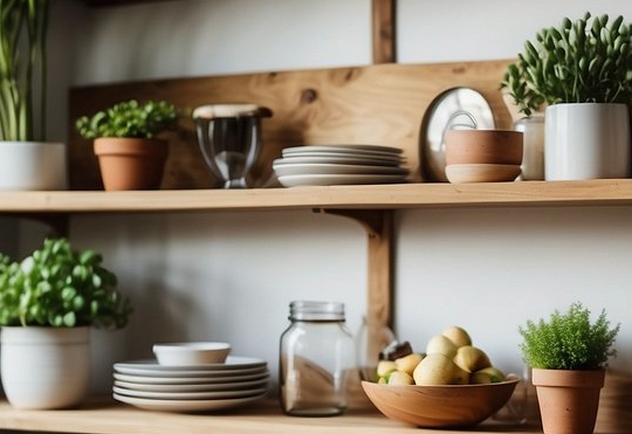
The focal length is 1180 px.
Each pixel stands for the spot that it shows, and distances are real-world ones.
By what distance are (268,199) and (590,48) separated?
2.08 feet

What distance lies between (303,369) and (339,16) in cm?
74

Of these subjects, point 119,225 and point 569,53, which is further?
point 119,225

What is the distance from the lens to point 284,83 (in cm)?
248

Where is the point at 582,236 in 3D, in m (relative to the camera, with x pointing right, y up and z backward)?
(0.50, -0.04, -2.19)

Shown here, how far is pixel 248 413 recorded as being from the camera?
2.29 metres

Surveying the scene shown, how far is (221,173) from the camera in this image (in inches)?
93.7

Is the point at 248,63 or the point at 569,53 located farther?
the point at 248,63

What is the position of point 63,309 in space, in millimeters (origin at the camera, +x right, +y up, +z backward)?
(-499, -185, -2389)

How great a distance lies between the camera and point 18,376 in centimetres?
240

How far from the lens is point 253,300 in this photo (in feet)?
8.26

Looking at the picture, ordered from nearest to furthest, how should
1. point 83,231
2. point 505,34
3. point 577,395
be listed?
point 577,395 → point 505,34 → point 83,231

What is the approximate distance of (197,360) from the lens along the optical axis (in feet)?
7.64

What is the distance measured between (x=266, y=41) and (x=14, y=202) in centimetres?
62

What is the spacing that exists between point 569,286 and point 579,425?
331mm

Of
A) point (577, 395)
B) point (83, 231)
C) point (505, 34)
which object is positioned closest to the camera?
point (577, 395)

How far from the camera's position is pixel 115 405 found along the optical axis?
8.11 ft

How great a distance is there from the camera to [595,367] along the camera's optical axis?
6.46 feet

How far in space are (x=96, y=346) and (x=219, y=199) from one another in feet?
2.10

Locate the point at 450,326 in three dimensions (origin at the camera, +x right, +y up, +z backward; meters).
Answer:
(0.26, -0.22, -2.29)

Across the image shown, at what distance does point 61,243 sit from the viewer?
243cm

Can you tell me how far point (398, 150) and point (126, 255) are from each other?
29.7 inches
